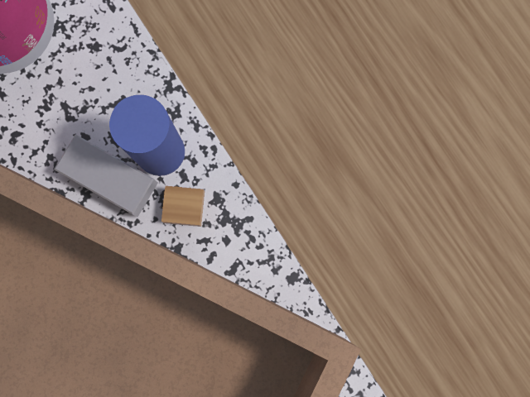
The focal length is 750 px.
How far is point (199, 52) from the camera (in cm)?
123.7
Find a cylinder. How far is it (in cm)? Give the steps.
Position in the image: (147, 134)
Edge pixels: (128, 155), (168, 115)
Size in pixels = √((168 - 128)² + (155 - 115)²) = 57 px
True size ≈ 2.9 cm
Distance from the camera = focal length · true size / size in pixels = 750 · 2.9 / 57 = 38.2 cm
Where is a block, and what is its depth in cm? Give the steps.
Position in the image: (106, 175)
Edge pixels: (64, 151), (147, 199)
Size in pixels = √((147 - 64)² + (199 - 151)²) = 96 px
True size ≈ 5.6 cm
Distance from the camera = focal length · true size / size in pixels = 750 · 5.6 / 96 = 43.8 cm
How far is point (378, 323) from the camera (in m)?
1.188
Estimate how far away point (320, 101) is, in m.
1.229
